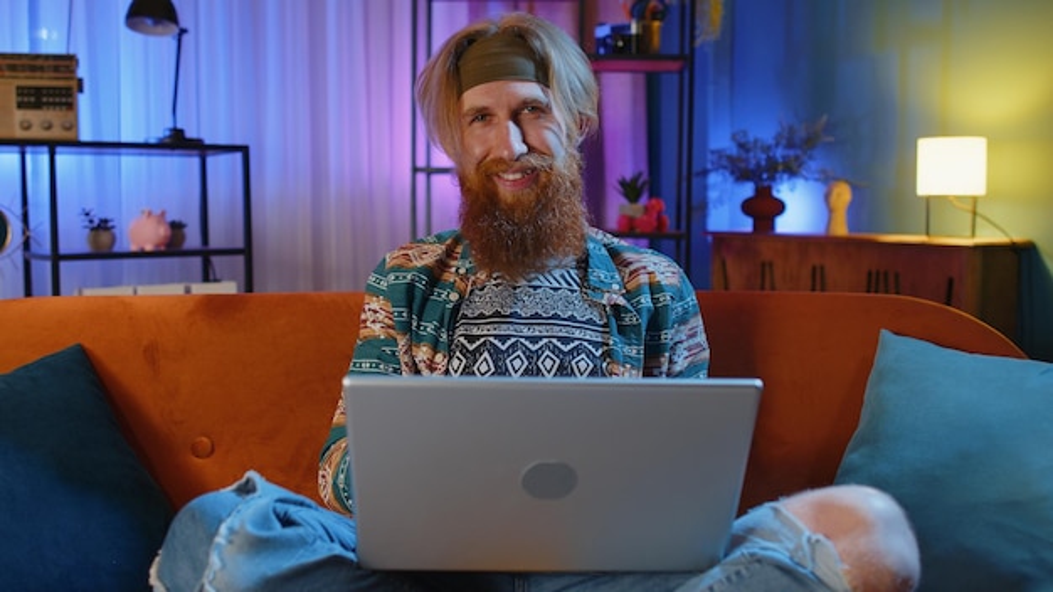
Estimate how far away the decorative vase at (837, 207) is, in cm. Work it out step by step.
Edge pixels: (838, 179), (838, 235)
Real span ≈ 21.3 cm
Span in pixels = 235 - 179 = 56 px
Focal length ≈ 1020 px
Depth = focal length * real span / span in pixels = 1020 * 21.3 / 56 = 388.0 cm
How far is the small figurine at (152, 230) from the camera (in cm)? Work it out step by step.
Edge pixels: (149, 209), (149, 251)
Real span ≈ 16.2 cm
Span in pixels = 251 - 209 = 42 px
Depth = focal length * real span / span in pixels = 1020 * 16.2 / 42 = 393.4 cm
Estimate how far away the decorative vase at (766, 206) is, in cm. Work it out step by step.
Edge pixels: (763, 183), (763, 233)
Real span ≈ 20.4 cm
Span in pixels = 233 - 183 = 50 px
Depth = focal length * real span / span in pixels = 1020 * 20.4 / 50 = 416.2 cm
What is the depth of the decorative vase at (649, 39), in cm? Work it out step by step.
Edge pixels: (651, 19), (648, 54)
Real span ≈ 14.7 cm
Span in pixels = sqrt((651 - 648)^2 + (54 - 19)^2) = 35 px
Depth = focal length * real span / span in pixels = 1020 * 14.7 / 35 = 428.4 cm
